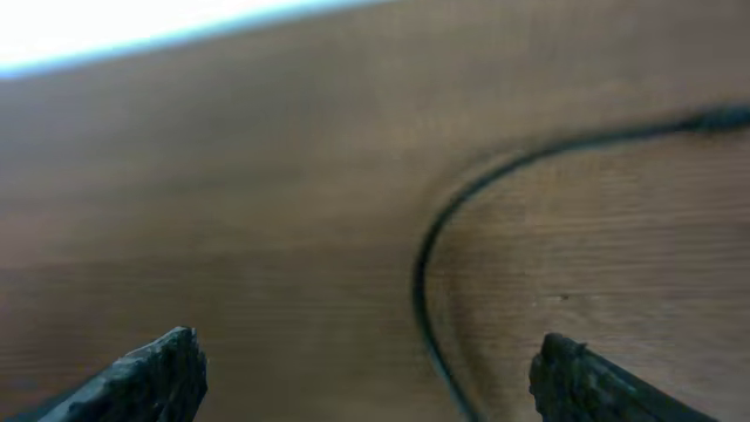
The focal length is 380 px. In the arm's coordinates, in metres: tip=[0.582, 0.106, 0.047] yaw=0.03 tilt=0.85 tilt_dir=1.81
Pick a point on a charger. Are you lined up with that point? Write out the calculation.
Charger: pixel (424, 264)
Spot straight below the gripper: (405, 357)
Offset right in the image ~ 0.009 m
Offset up in the image ~ 0.036 m
Image right, in the arm's axes = (cos(yaw), sin(yaw)) = (cos(0.03), sin(0.03)) = (1.000, 0.030)
Image up, in the arm's axes = (-sin(yaw), cos(yaw)) = (-0.030, 1.000)
Move = offset right * image right + offset up * image up = 0.009 * (1.000, 0.030) + 0.036 * (-0.030, 1.000) = (0.008, 0.036) m
New position = tip + move = (0.582, 0.106) + (0.008, 0.036) = (0.590, 0.142) m
Distance to move = sqrt(0.008**2 + 0.036**2) = 0.037 m
Lined up (within 0.02 m)? 0.037 >= 0.02, so no
